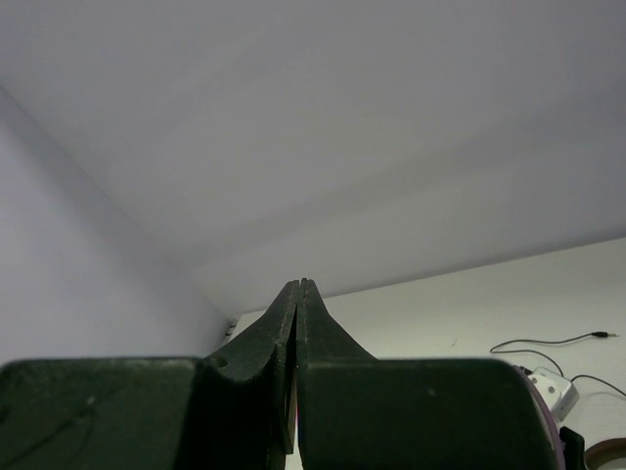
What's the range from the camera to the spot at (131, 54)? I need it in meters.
0.714 m
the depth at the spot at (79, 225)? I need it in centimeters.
89.6 cm
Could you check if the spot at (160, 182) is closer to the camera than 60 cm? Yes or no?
no
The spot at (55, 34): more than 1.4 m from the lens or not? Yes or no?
no
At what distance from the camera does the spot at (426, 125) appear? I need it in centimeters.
66.0 cm
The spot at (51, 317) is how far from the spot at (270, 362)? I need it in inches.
36.3 in
